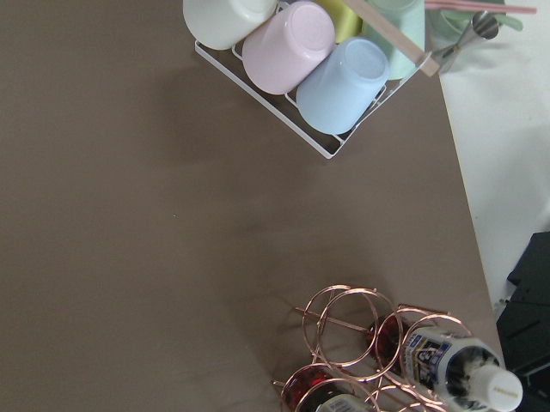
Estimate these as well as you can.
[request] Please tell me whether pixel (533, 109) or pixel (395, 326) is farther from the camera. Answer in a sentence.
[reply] Pixel (533, 109) sits farther back.
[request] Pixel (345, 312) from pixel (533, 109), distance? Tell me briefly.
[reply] Straight line: 572 mm.
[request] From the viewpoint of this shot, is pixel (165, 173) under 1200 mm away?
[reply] yes
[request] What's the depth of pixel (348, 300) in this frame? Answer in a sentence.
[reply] I'd say 514 mm.
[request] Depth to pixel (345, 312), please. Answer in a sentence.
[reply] I'd estimate 510 mm.
